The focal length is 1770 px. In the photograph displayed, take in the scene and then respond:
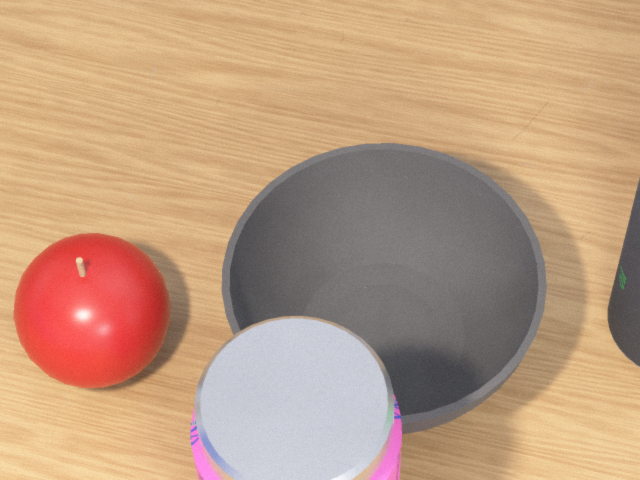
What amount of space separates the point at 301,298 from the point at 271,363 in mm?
154

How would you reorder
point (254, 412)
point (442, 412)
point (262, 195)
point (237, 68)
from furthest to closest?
point (237, 68) → point (262, 195) → point (442, 412) → point (254, 412)

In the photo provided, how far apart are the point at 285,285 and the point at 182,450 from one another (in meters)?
0.077

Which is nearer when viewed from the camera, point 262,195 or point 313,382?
point 313,382

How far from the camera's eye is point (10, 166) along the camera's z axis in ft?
2.446

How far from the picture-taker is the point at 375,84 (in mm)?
764

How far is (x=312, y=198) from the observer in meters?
0.695

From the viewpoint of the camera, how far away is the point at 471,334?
2.267 ft

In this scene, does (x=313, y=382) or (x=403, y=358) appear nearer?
(x=313, y=382)

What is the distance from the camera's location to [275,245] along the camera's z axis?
0.692m

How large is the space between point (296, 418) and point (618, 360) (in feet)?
0.651

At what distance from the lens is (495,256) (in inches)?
27.09

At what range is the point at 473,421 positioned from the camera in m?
0.680

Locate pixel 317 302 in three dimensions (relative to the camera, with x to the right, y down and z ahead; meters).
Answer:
(-0.001, 0.025, 0.703)

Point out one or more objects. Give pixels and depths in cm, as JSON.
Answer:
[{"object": "bowl", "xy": [396, 269], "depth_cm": 71.0}]

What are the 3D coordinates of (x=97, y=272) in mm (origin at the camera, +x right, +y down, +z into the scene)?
(-82, 12, 654)

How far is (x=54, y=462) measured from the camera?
67.4cm

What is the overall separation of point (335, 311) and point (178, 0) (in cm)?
17.6
